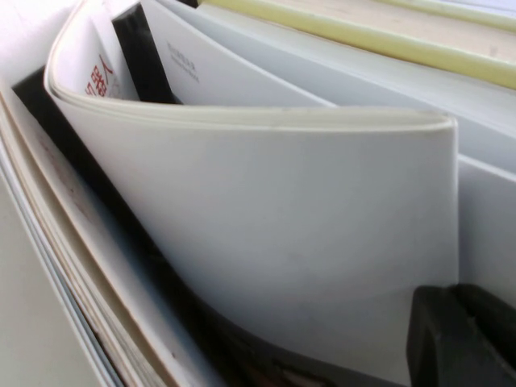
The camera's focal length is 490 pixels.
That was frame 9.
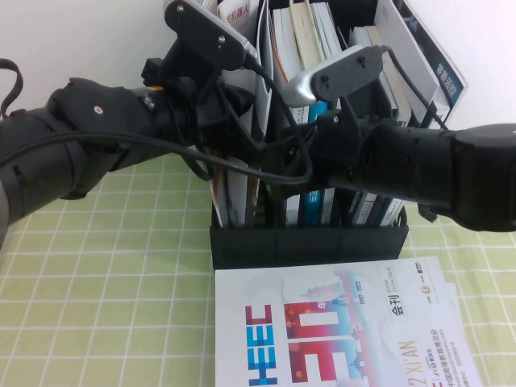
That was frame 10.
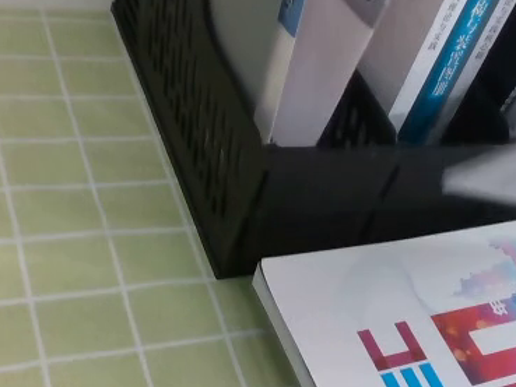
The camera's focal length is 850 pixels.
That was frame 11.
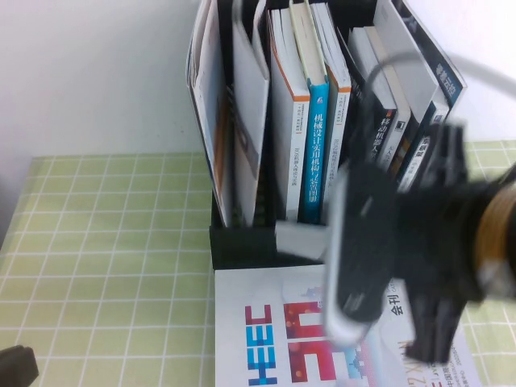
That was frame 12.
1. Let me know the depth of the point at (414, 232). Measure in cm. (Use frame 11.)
I'd estimate 53.0 centimeters.
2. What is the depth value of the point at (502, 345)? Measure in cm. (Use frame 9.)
It's roughly 8.8 centimeters from the lens.
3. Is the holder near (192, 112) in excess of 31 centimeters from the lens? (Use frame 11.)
Yes.
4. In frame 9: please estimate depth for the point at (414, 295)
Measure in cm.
About 11.3 centimeters from the camera.
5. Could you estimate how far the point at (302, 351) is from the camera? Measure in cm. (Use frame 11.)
It's roughly 43.1 centimeters from the lens.
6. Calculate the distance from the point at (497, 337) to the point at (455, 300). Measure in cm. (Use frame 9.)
Roughly 1.4 centimeters in a straight line.
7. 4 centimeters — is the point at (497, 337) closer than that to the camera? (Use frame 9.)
No.
